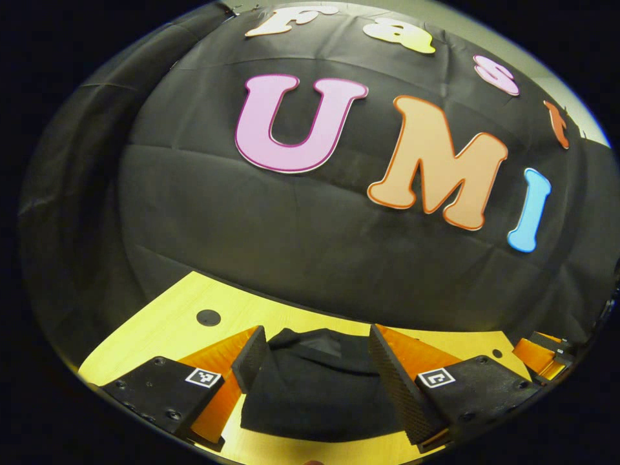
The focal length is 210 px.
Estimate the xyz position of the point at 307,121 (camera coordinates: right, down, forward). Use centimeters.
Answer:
(-1.0, -28.0, 39.5)

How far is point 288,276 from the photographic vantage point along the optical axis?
46.9cm

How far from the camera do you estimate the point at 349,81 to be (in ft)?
1.142

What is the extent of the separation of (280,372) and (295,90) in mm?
645

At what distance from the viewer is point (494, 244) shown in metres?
0.375

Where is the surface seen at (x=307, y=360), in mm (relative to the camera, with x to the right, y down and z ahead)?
(-8, 244, 282)

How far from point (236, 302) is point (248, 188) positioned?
289 millimetres

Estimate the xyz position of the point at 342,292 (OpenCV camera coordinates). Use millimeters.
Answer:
(78, 166, 471)

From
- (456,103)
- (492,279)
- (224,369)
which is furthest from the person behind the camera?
(492,279)

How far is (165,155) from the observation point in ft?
1.442

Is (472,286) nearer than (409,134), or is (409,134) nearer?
(409,134)

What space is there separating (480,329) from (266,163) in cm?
91.7

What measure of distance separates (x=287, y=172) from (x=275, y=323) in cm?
35.9

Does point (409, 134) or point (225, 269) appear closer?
point (409, 134)

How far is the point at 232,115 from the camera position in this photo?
41.1 centimetres

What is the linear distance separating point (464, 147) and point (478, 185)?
10.4 cm

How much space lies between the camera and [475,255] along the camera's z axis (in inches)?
15.54

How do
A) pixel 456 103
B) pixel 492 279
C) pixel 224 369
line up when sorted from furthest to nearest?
1. pixel 492 279
2. pixel 456 103
3. pixel 224 369

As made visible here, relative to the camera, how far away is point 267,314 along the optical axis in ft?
1.301

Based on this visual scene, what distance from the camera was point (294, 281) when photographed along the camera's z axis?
0.471m

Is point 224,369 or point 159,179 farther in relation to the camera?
point 159,179

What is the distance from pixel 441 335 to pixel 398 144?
0.592 meters

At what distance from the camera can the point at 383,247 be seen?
435mm
